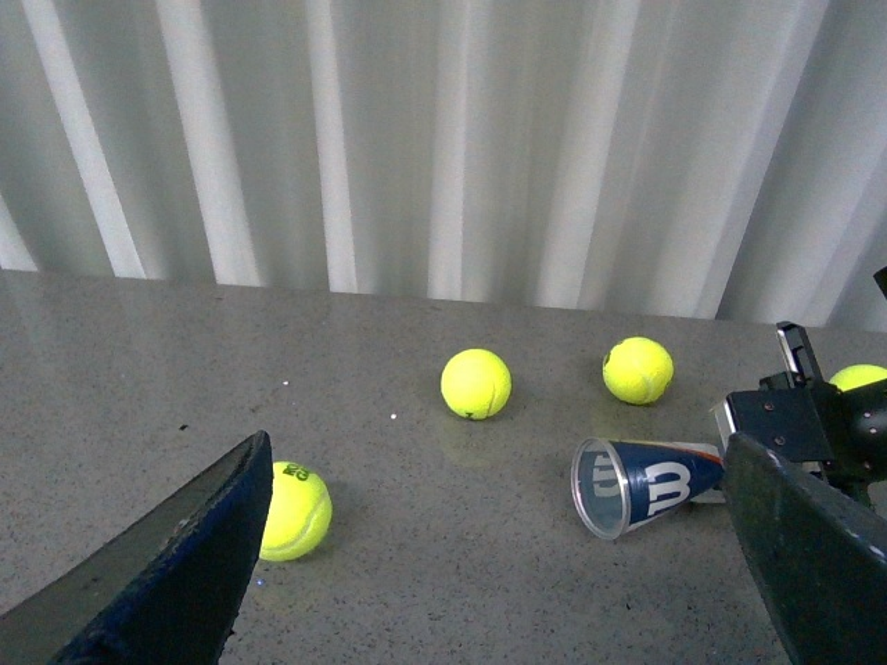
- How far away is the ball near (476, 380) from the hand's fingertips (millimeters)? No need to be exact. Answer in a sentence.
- The separation between the fingertips and the ball near (476, 380) measures 404 mm.
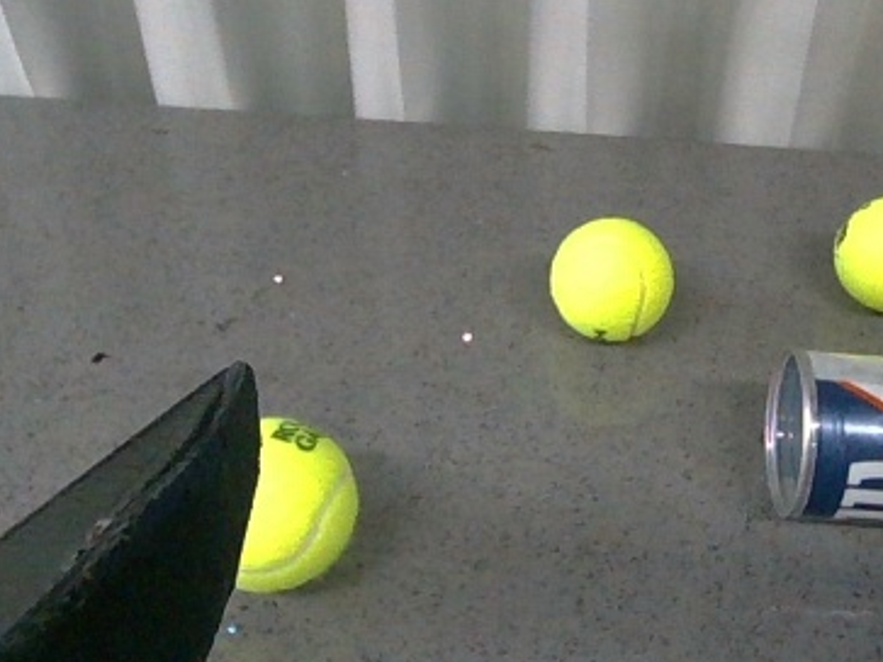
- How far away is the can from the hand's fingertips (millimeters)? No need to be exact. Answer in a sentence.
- The separation between the fingertips and the can measures 317 mm.
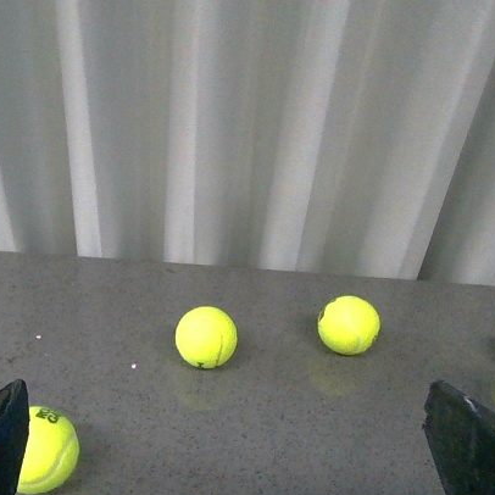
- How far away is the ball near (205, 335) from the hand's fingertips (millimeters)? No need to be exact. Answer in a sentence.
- The separation between the fingertips and the ball near (205, 335) measures 404 mm.
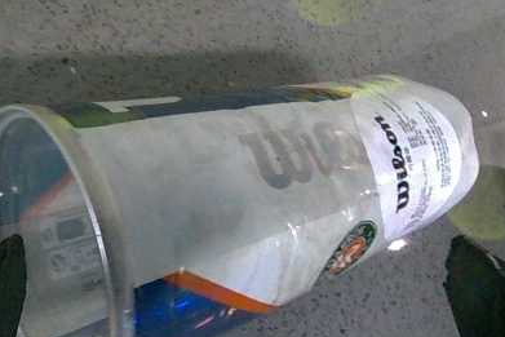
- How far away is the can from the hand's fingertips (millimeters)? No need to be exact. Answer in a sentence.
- The separation between the fingertips and the can measures 21 mm.
